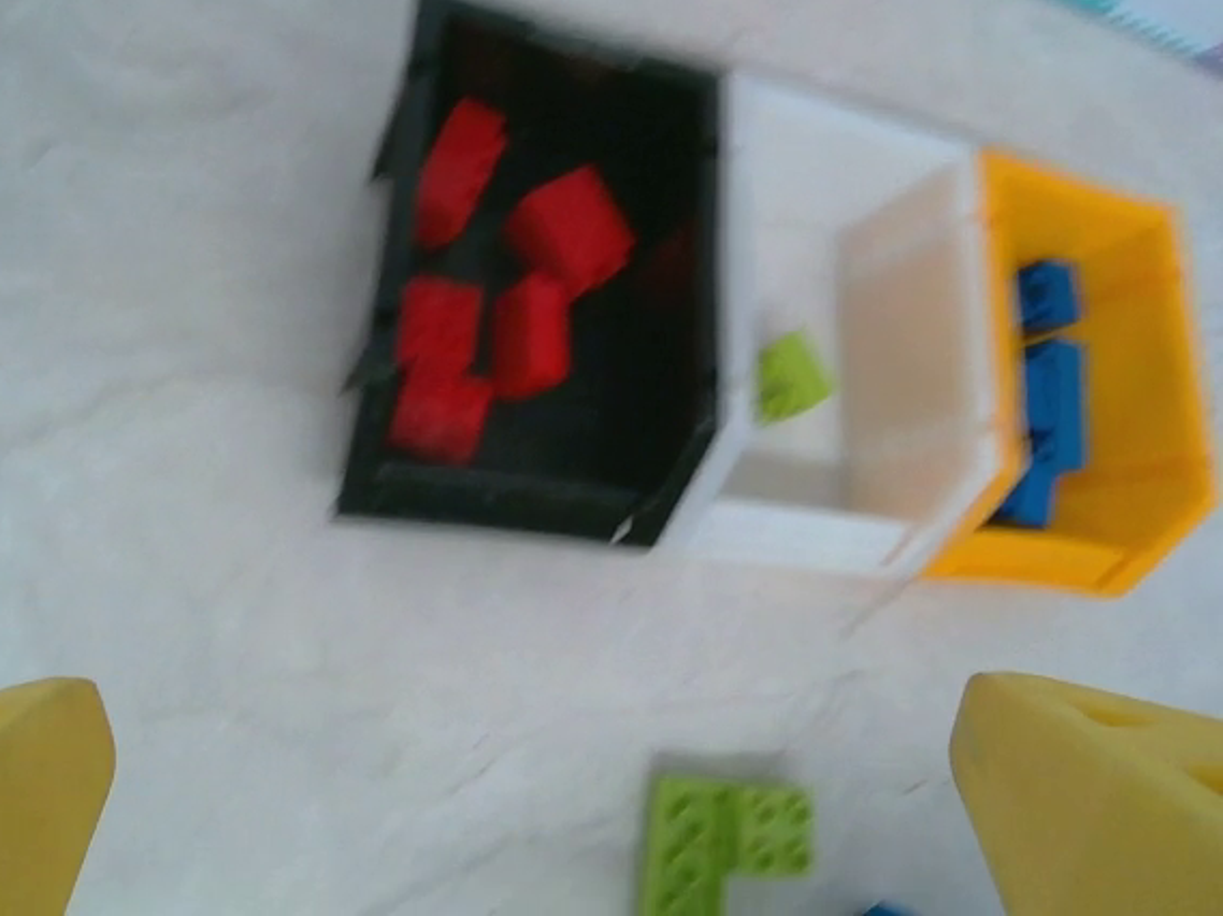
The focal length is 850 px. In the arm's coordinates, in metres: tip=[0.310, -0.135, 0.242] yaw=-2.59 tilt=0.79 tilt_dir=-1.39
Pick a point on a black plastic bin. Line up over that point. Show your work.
Black plastic bin: at (536, 510)
Going straight down, the gripper lands at: (301, 663)
Error right in the image ≈ 0.073 m
Error up in the image ≈ 0.052 m
Image right, in the arm's axes = (cos(yaw), sin(yaw)) = (cos(-2.59), sin(-2.59)) = (-0.852, -0.524)
Image up, in the arm's axes = (-sin(yaw), cos(yaw)) = (0.524, -0.852)
Move = error right · image right + error up · image up = 0.073 · (-0.852, -0.524) + 0.052 · (0.524, -0.852) = (-0.035, -0.083) m
Target = tip + move = (0.310, -0.135) + (-0.035, -0.083) = (0.275, -0.218) m
Length of the move = √((-0.035)² + (-0.083)²) = 0.090 m
Lined up already (within 0.02 m)? 0.090 ≥ 0.02, so no
